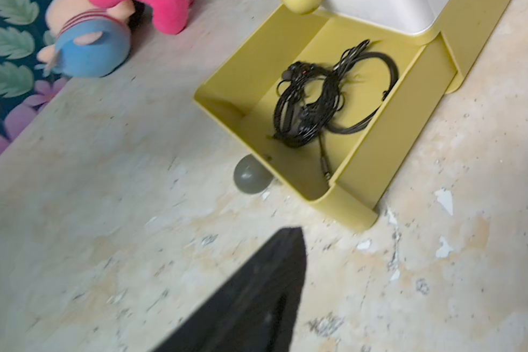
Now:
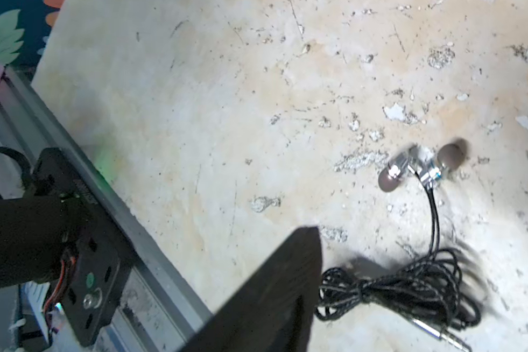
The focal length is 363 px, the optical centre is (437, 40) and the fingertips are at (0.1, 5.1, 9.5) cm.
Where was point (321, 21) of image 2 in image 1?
[146, 334]
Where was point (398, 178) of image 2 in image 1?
out of view
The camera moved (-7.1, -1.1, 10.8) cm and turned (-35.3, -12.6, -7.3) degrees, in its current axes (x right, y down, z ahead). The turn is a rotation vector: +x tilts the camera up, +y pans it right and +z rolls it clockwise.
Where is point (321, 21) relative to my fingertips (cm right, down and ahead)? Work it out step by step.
In image 1: (146, 334)
Lens distortion: small, but non-square pixels can throw off triangulation
Depth ≈ 24.9 cm
Right of the camera = (x - centre x) · depth / focal length = (321 - 437) · 24.9 / 363 = -8.0 cm
Down from the camera = (y - centre y) · depth / focal length = (21 - 40) · 24.9 / 363 = -1.3 cm
Offset = (right, down, depth) - fingertips = (-8.0, -1.3, 24.9) - (0.1, 5.1, 9.5) = (-8.1, -6.4, 15.4) cm
Between the fingers? no
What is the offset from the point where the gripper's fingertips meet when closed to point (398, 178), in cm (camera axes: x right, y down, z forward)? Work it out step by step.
In image 1: out of view, so can't triangulate
Depth ≈ 19.2 cm
Right of the camera ≈ -2.1 cm
Down from the camera ≈ 6.8 cm
Offset = (right, down, depth) - fingertips = (-2.1, 6.8, 19.2) - (0.1, 5.1, 9.5) = (-2.2, 1.7, 9.7) cm
Between the fingers? no
